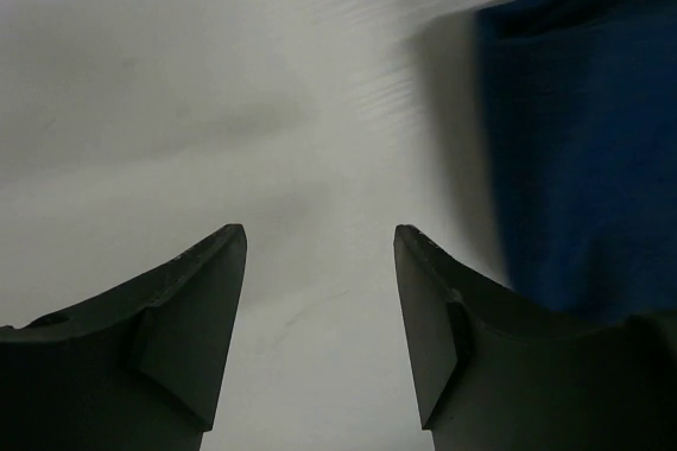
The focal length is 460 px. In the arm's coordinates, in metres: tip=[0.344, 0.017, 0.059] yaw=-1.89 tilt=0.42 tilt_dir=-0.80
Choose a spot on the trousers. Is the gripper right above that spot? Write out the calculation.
Trousers: at (602, 154)
Going straight down, the gripper lands at: (296, 167)
Error right in the image ≈ 0.133 m
Error up in the image ≈ 0.000 m
Image right, in the arm's axes = (cos(yaw), sin(yaw)) = (cos(-1.89), sin(-1.89)) = (-0.314, -0.949)
Image up, in the arm's axes = (-sin(yaw), cos(yaw)) = (0.949, -0.314)
Move = error right × image right + error up × image up = 0.133 × (-0.314, -0.949) + 0.000 × (0.949, -0.314) = (-0.042, -0.126) m
New position = tip + move = (0.344, 0.017) + (-0.042, -0.126) = (0.302, -0.109) m
Distance to move = √((-0.042)² + (-0.126)²) = 0.133 m
Lined up (within 0.02 m)? 0.133 ≥ 0.02, so no
